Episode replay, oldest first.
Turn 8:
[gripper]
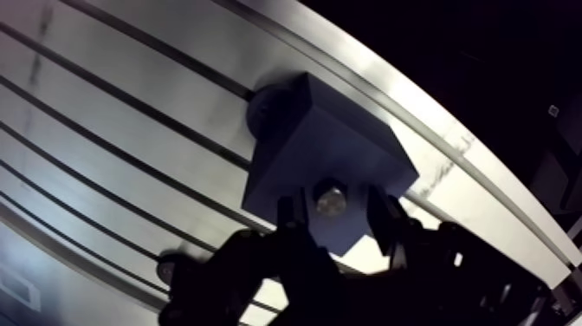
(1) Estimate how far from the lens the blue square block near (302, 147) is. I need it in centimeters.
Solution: Close to 17 cm.
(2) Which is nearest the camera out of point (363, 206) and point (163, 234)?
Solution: Should be point (363, 206).
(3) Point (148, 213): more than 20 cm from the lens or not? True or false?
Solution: true
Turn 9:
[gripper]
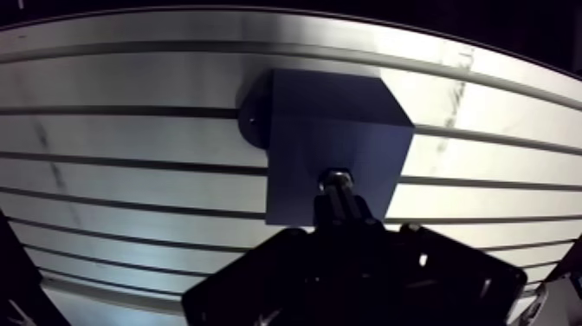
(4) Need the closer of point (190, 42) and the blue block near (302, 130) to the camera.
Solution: Pretty sure it's the blue block near (302, 130).
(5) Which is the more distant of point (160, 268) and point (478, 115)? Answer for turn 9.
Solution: point (160, 268)
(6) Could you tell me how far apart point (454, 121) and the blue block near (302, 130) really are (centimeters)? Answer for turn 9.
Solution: ~15 cm
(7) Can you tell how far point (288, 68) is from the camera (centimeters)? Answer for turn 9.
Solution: Estimated at 21 cm.
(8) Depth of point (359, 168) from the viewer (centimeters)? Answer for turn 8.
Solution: It's roughly 17 cm from the lens.
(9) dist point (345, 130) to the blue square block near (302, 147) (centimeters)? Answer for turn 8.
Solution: ~2 cm
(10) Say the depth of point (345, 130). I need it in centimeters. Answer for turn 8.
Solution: About 17 cm.
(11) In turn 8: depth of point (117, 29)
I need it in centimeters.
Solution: That's 21 cm.
